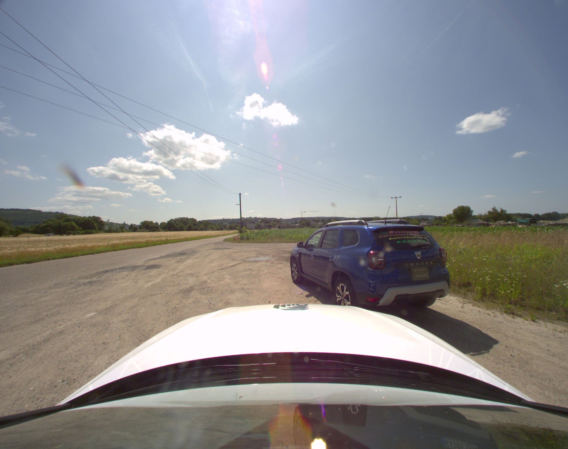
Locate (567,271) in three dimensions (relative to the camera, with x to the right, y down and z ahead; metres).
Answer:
(5.47, 0.94, 4.16)

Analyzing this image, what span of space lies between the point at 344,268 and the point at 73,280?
330 inches

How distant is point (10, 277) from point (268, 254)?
32.1 ft

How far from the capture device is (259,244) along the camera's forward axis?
1932cm

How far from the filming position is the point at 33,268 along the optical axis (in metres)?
8.52

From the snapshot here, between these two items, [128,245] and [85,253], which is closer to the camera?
[85,253]

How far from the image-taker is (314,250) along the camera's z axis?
506cm

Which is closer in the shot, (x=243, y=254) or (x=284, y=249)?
(x=243, y=254)

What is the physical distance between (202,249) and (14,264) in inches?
343

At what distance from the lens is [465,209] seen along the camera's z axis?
69720 millimetres

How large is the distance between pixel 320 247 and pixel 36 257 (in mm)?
14215

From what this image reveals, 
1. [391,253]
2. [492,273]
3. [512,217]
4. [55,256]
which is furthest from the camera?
[512,217]

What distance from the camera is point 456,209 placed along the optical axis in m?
72.0

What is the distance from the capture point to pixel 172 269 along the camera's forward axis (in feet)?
28.0

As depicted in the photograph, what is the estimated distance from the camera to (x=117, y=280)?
6.56 m

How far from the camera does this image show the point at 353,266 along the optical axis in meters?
3.40

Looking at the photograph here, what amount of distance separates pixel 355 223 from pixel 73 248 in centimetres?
1796

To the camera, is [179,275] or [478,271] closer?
[478,271]

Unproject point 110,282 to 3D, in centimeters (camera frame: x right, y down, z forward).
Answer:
(-540, 178, 646)

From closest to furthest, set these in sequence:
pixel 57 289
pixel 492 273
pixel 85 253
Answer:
pixel 492 273
pixel 57 289
pixel 85 253

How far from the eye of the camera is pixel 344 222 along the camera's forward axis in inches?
169

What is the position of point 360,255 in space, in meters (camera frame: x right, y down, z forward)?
(1.18, 0.52, 3.47)

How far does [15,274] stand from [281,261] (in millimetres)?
9466
